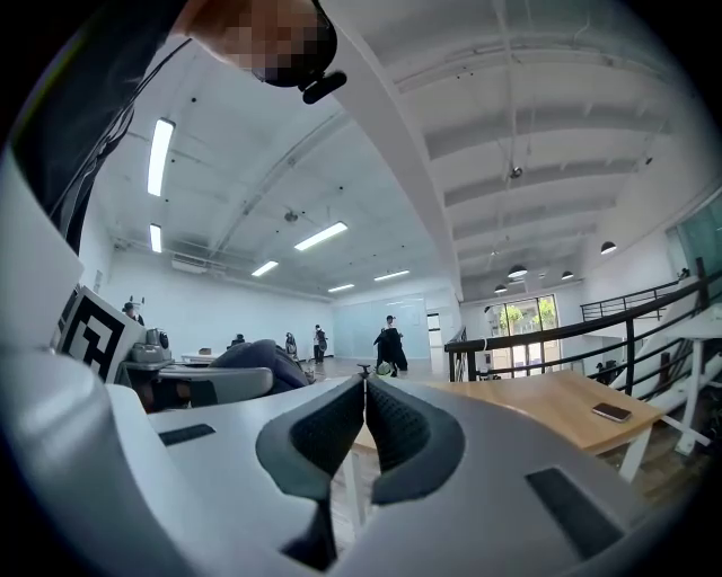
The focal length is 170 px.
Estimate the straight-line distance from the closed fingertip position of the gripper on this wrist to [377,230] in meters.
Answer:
4.357

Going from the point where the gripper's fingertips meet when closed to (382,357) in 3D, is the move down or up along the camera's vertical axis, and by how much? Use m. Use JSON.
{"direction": "down", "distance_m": 0.915}

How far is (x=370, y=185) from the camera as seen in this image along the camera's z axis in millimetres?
2745

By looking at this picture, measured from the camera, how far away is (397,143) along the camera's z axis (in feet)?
2.578

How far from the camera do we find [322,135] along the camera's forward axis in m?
1.675

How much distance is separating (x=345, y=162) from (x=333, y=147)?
332mm

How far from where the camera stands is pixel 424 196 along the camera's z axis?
48.11 inches

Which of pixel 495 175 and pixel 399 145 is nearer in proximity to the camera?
pixel 399 145

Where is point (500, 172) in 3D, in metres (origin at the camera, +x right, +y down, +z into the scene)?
(2.534, -2.240, 2.286)

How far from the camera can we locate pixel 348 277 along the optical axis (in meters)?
6.803

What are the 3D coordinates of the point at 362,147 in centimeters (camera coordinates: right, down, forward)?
(-3.1, -208.5, 200.3)

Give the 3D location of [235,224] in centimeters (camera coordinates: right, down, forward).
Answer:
(-277.0, -144.8, 298.7)

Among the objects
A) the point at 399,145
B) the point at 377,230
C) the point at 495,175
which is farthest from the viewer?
the point at 377,230

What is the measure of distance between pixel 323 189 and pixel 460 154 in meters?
2.408

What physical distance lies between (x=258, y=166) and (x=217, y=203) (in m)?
1.289

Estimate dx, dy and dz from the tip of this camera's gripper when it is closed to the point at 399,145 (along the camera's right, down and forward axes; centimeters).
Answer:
(21.1, -90.6, 69.3)

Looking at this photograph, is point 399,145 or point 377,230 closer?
point 399,145

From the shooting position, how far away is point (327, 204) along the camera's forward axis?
3135mm

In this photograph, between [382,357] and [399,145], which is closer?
[399,145]

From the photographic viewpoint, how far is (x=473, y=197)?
9.334 feet

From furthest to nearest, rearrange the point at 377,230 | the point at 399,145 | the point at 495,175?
1. the point at 377,230
2. the point at 495,175
3. the point at 399,145

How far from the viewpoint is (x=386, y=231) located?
165.04 inches

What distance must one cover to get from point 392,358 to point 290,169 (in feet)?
10.423

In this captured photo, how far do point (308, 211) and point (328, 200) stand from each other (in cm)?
54.1

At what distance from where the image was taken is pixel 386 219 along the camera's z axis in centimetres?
371.7

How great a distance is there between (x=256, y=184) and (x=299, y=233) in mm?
1808
